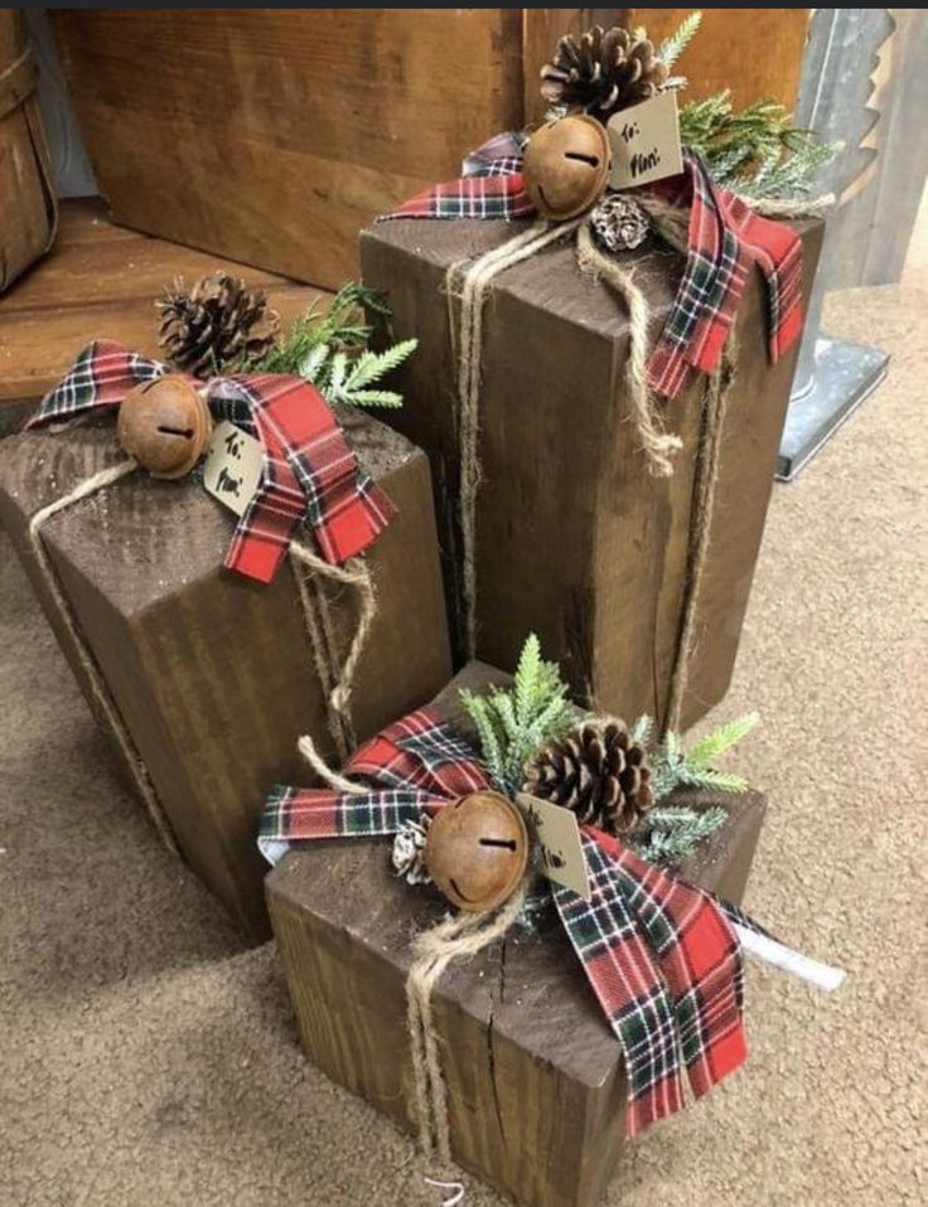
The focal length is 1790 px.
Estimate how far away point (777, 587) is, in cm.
115.1
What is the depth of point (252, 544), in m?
0.790
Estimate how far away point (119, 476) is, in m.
0.816
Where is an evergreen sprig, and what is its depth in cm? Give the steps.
Location: (520, 717)
Edges: (493, 785), (540, 644)
Apparent size = √((540 - 493)² + (785 - 644)²) = 149 px
Physical size ≈ 6.7 cm
Depth = focal length × physical size / apparent size = 1790 × 6.7 / 149 = 80.5 cm
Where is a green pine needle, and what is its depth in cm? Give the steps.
Location: (754, 146)
Edges: (680, 116), (817, 171)
Apparent size = √((817 - 680)² + (171 - 116)²) = 148 px
Physical size ≈ 7.2 cm
Depth = focal length × physical size / apparent size = 1790 × 7.2 / 148 = 87.1 cm
